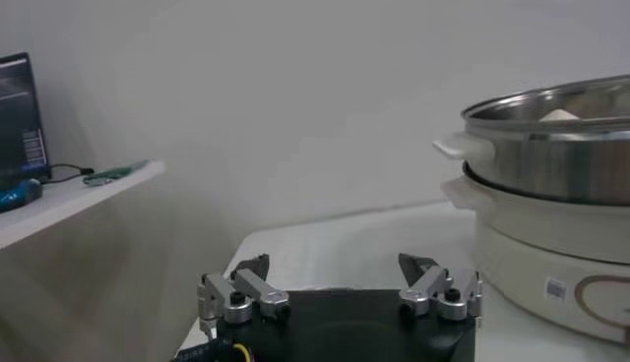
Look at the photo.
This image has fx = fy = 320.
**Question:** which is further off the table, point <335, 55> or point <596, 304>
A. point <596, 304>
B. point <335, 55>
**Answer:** B.

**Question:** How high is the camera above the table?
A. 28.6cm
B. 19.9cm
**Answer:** A.

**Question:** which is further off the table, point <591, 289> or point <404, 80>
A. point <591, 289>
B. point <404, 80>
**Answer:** B.

